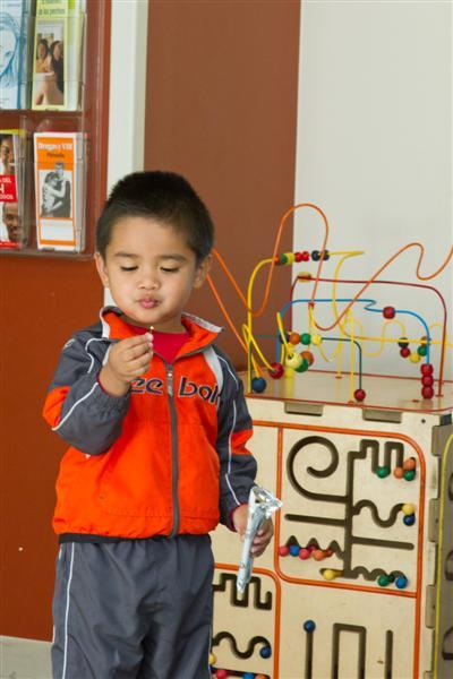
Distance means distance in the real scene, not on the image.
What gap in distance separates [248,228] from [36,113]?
49.7 inches

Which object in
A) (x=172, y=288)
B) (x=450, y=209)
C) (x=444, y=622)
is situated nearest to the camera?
(x=172, y=288)

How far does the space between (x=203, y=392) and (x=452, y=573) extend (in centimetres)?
156

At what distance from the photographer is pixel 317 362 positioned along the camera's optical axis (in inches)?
240

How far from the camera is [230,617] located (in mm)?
4430

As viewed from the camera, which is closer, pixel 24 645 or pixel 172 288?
pixel 172 288

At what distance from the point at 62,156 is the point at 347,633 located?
3.56ft

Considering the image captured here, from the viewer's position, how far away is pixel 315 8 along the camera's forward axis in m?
6.05

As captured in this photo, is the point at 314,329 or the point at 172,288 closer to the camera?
the point at 172,288

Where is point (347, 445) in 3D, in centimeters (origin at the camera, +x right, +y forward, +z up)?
(23, 426, -20)

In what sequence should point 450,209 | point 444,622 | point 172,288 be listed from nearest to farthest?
point 172,288 < point 444,622 < point 450,209

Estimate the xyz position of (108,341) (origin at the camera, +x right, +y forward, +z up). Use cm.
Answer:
(-15, 292, 0)

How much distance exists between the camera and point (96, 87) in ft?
14.4

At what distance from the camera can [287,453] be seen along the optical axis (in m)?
4.32

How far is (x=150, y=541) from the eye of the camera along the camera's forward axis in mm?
2856

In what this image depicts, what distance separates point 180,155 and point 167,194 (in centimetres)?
191

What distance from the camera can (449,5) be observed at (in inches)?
228

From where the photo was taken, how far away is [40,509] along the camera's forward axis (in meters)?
4.59

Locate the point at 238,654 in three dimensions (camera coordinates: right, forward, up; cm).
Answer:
(2, 444, -62)

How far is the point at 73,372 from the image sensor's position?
2.88 m

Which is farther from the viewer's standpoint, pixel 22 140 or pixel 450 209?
pixel 450 209

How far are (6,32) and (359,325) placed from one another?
1530 millimetres

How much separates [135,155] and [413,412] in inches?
30.0
